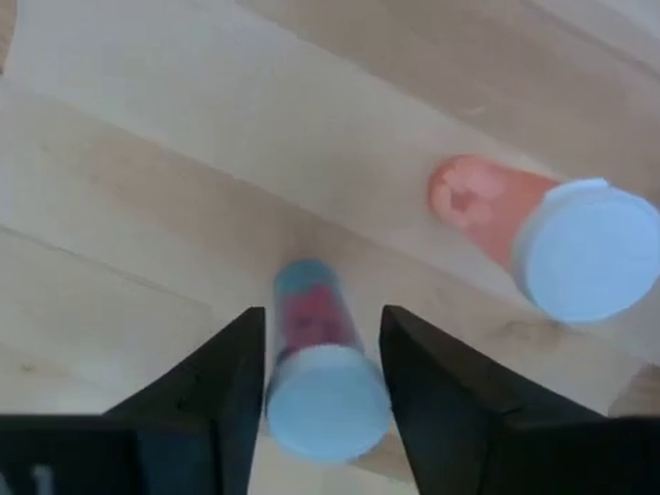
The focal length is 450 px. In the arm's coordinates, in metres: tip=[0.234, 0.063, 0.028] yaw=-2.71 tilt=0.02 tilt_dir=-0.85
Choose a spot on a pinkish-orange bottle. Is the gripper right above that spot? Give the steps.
Pinkish-orange bottle: pixel (553, 235)
Going straight down, the gripper lands at: (327, 323)
Error right in the picture: about 0.039 m
Error up in the picture: about 0.028 m
Picture right, in the arm's axes = (cos(yaw), sin(yaw)) = (cos(-2.71), sin(-2.71)) = (-0.908, -0.418)
Picture up, in the arm's axes = (-sin(yaw), cos(yaw)) = (0.418, -0.908)
Move = error right * picture right + error up * picture up = 0.039 * (-0.908, -0.418) + 0.028 * (0.418, -0.908) = (-0.024, -0.042) m
Goal = tip + move = (0.234, 0.063) + (-0.024, -0.042) = (0.210, 0.021) m
Length of the move = sqrt((-0.024)^2 + (-0.042)^2) = 0.048 m
Lined up (within 0.02 m)? 0.048 >= 0.02, so no
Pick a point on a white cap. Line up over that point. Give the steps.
White cap: pixel (285, 399)
Going straight down, the gripper lands at: (327, 323)
Error right in the picture: about -0.010 m
Error up in the picture: about -0.001 m
Picture right, in the arm's axes = (cos(yaw), sin(yaw)) = (cos(-2.71), sin(-2.71)) = (-0.908, -0.418)
Picture up, in the arm's axes = (-sin(yaw), cos(yaw)) = (0.418, -0.908)
Move = error right * picture right + error up * picture up = -0.010 * (-0.908, -0.418) + (-0.001) * (0.418, -0.908) = (0.009, 0.005) m
Goal = tip + move = (0.234, 0.063) + (0.009, 0.005) = (0.243, 0.068) m
Length of the move = sqrt(0.009^2 + 0.005^2) = 0.010 m
Already lined up (within 0.02 m)? 0.010 < 0.02, so yes
